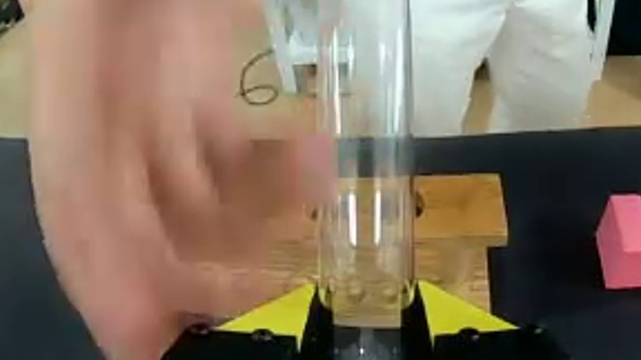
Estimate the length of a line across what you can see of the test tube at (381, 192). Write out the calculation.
True size ≈ 1.7 cm
Opposite edges: (334, 192), (412, 192)
Size in pixels = 412 − 334 = 78 px
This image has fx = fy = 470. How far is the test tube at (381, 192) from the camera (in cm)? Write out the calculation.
Depth = focal length × true size ÷ size in pixels = 470 × 1.7 ÷ 78 = 10.2 cm
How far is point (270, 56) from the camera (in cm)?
194.3
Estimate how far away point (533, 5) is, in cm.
60.1
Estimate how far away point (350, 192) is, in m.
0.102
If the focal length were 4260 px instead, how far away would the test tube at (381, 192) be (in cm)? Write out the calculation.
Depth = focal length × true size ÷ size in pixels = 4260 × 1.7 ÷ 78 = 92.8 cm
